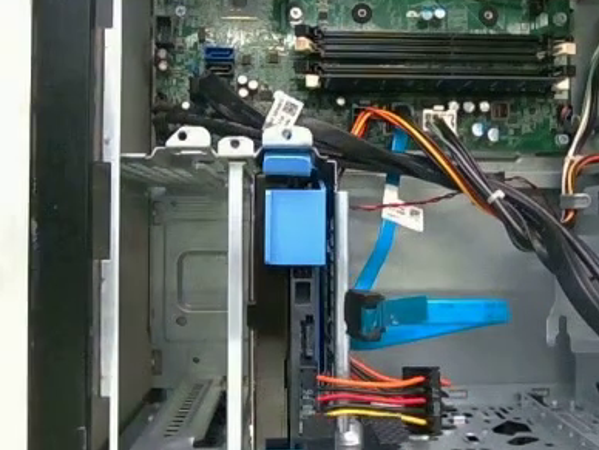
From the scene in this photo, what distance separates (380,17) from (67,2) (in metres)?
0.207

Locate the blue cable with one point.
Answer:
(433, 316)

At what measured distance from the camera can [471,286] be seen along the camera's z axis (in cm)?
37.1

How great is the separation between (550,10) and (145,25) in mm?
233

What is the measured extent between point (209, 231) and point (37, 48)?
0.183m

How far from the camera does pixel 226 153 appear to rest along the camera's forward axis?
0.211 meters

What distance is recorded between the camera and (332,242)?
0.223 metres

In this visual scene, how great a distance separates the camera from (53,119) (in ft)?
0.635

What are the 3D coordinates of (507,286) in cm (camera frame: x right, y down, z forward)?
(12.7, 3.7, 37.2)

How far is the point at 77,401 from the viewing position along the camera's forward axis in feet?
0.636

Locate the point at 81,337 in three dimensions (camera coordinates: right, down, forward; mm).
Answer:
(-69, 35, 194)

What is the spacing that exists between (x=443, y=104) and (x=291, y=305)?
0.603 ft

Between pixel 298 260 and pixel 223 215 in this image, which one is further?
pixel 223 215

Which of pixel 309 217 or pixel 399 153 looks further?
pixel 399 153

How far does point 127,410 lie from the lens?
0.291 metres

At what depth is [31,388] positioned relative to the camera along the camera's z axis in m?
0.193

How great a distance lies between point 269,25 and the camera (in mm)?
351
